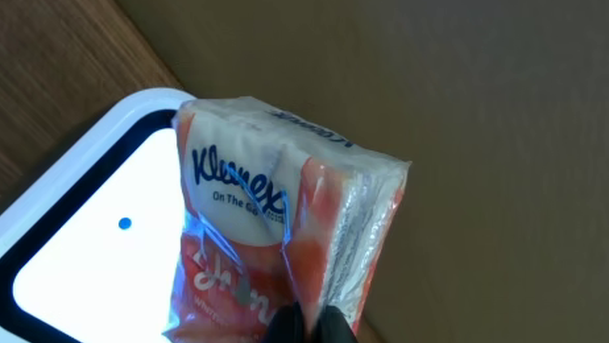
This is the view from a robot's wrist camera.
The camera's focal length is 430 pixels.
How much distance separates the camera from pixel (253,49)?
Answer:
around 8.5 in
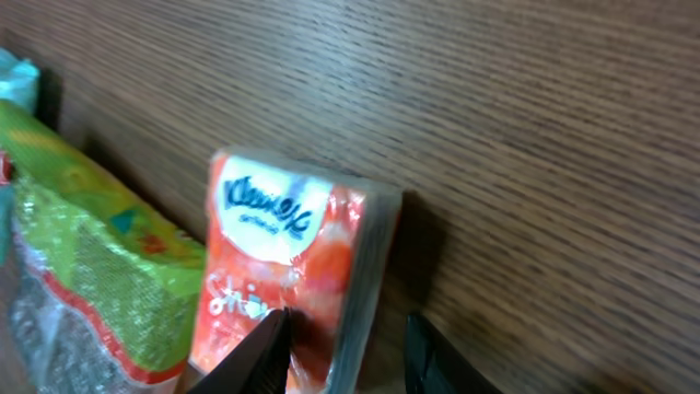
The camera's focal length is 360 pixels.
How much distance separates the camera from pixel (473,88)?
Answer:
around 3.7 in
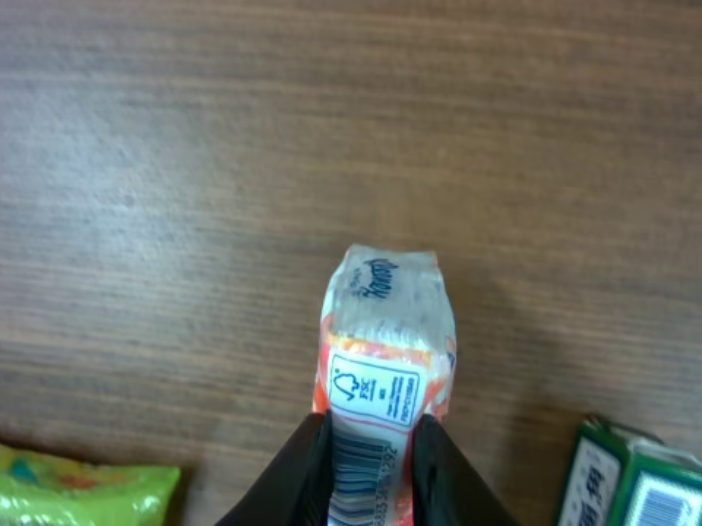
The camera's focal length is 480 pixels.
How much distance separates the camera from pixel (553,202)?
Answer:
around 6.1 in
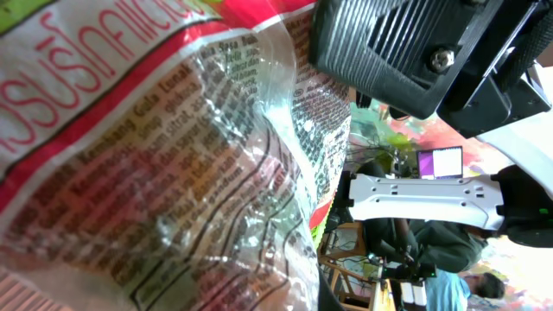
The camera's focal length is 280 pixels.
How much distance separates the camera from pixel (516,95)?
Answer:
around 7.7 in
